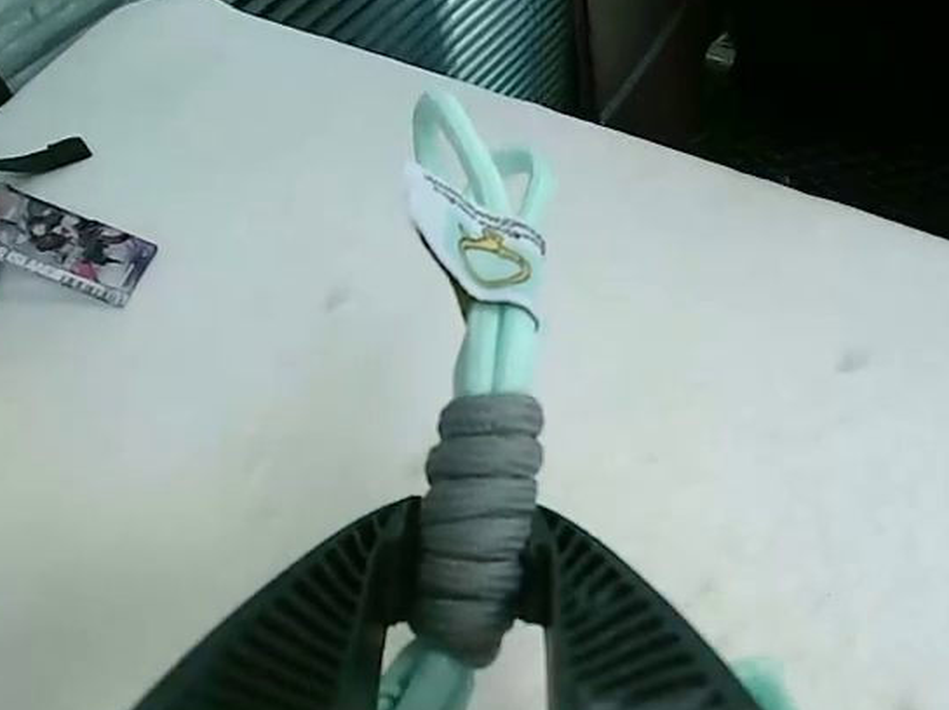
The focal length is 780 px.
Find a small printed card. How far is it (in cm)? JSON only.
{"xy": [80, 253], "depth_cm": 44.7}
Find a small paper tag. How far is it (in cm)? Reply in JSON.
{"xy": [490, 253], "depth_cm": 14.4}
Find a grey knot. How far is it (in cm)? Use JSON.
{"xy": [486, 458], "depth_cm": 13.3}
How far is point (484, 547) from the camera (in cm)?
12.8
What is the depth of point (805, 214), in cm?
43.5
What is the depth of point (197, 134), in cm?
52.1
